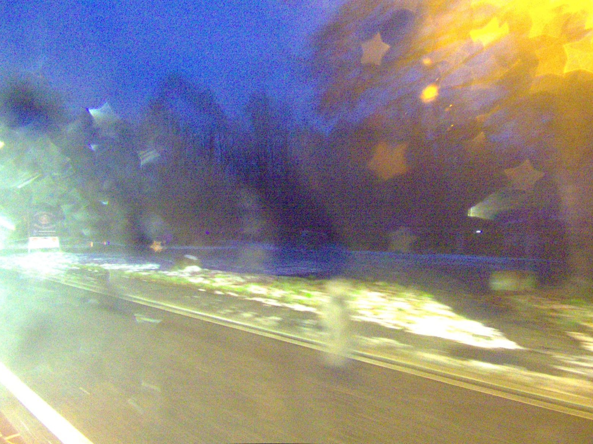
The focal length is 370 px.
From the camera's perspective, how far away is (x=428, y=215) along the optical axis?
44.4 metres

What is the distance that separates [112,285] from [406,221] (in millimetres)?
40609

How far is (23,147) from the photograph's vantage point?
97.1 feet

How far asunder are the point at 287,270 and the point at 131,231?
33461 millimetres

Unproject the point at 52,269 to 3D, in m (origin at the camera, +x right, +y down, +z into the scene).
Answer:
(-9.41, 1.77, 13.71)

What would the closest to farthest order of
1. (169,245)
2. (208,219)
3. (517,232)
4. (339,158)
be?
(517,232), (169,245), (208,219), (339,158)

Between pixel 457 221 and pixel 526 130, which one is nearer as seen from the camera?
pixel 526 130

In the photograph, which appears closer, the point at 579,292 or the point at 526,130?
the point at 579,292

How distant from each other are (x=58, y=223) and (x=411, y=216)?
1485 inches

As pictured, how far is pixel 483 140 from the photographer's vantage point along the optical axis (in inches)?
477

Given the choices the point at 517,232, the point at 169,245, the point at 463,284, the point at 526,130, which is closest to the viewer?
the point at 463,284

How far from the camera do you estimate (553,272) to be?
34.1ft

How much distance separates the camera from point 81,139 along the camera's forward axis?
31.7 metres

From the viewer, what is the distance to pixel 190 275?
11.5m

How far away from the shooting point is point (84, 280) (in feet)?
34.8

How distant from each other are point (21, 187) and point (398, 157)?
32.3 m

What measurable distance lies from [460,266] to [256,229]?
144 feet

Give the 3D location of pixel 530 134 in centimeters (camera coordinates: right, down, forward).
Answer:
(795, -290, 1312)

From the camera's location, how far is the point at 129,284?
10037 millimetres

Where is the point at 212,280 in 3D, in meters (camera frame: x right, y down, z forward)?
(-2.33, 1.56, 10.04)

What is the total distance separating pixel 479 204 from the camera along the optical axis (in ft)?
193

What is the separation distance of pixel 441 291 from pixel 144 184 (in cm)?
6772

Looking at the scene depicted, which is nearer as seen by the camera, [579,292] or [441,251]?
[579,292]
